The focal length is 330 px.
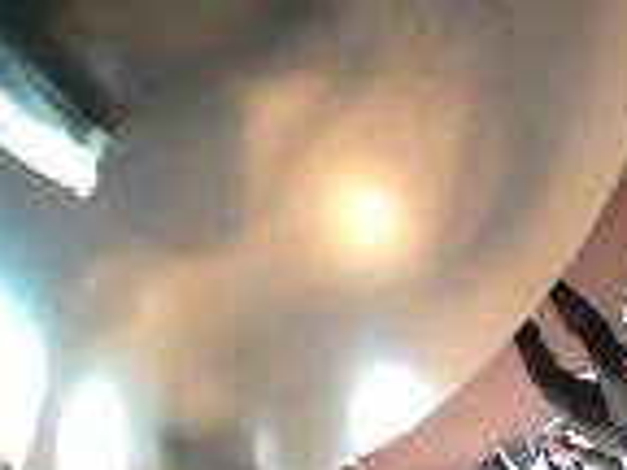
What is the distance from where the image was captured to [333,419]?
195mm

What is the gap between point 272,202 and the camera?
0.103 m

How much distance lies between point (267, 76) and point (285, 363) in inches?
4.85

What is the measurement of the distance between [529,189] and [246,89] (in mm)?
108

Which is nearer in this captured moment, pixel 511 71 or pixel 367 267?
pixel 511 71

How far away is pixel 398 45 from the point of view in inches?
3.00

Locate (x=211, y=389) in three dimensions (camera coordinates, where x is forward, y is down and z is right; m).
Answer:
(0.161, 0.077, -0.054)

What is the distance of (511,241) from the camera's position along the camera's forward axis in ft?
0.405

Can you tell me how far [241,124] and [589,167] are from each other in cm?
13.8

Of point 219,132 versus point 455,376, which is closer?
point 219,132

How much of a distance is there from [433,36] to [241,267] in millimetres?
96

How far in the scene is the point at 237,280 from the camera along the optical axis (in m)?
0.120

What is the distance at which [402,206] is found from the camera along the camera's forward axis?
0.353 feet

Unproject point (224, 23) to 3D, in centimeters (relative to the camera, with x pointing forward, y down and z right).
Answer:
(7.2, -5.0, -2.5)

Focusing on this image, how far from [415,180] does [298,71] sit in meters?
0.051

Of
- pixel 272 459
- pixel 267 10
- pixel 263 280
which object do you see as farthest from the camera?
pixel 272 459

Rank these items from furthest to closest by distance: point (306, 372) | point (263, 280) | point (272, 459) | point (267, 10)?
point (272, 459)
point (306, 372)
point (263, 280)
point (267, 10)

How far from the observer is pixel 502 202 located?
0.111m

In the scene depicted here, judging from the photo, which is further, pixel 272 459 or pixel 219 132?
pixel 272 459

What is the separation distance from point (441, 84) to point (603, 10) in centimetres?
7.0

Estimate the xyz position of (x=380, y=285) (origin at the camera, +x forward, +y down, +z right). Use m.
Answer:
(0.129, 0.020, 0.026)

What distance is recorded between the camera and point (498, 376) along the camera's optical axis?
1.891m

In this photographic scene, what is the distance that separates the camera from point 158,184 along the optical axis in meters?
0.096
